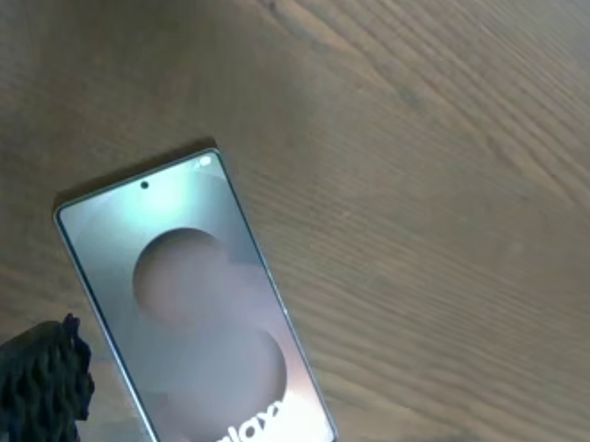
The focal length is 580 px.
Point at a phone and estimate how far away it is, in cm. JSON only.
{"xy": [166, 257], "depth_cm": 26.6}
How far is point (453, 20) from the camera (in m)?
0.405
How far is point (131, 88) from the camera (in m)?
0.270
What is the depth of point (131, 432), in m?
0.248
